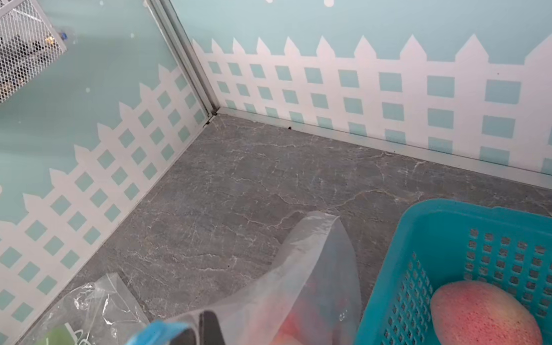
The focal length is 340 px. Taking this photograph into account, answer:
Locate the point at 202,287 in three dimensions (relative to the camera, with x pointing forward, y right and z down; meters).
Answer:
(0.494, -0.112, 0.159)

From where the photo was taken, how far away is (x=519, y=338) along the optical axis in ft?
1.077

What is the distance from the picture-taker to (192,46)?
2.325 feet

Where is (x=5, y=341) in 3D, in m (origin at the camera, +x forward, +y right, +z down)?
(0.555, -0.512, 0.304)

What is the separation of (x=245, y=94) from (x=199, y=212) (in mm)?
273

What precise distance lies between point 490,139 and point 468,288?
0.235m

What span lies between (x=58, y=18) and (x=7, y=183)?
284 millimetres

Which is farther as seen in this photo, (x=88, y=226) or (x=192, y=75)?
(x=192, y=75)

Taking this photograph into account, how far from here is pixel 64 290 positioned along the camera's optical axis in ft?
1.819

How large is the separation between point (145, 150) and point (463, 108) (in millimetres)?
567

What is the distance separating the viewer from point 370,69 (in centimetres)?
52.7

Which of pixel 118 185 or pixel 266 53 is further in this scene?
pixel 118 185

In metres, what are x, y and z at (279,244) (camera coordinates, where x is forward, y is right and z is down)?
(0.507, -0.001, 0.095)

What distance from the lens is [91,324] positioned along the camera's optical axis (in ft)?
1.583

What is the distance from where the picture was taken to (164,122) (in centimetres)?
73.2

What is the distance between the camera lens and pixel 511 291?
1.254ft

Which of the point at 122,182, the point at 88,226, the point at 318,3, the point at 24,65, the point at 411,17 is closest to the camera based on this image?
the point at 24,65

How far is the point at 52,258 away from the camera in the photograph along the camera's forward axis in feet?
1.939

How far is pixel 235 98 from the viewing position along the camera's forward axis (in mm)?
762

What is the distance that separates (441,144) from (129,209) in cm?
59.1

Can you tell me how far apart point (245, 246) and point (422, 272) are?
0.770 feet

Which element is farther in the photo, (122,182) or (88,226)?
(122,182)

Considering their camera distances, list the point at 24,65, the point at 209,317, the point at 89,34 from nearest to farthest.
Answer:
1. the point at 209,317
2. the point at 24,65
3. the point at 89,34
